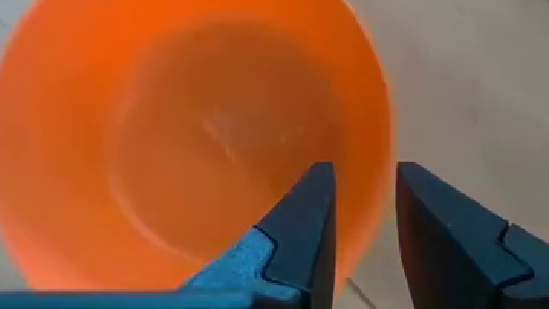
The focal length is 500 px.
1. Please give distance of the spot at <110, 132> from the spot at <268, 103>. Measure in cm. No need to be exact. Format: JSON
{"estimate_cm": 6}
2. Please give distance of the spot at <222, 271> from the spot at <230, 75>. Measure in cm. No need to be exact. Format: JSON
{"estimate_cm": 13}
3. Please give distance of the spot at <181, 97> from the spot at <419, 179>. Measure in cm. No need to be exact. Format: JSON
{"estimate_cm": 12}
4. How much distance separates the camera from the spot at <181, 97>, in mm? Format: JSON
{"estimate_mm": 188}
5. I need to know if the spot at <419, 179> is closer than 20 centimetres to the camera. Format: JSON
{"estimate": true}
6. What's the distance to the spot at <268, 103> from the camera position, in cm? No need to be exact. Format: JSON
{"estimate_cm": 18}
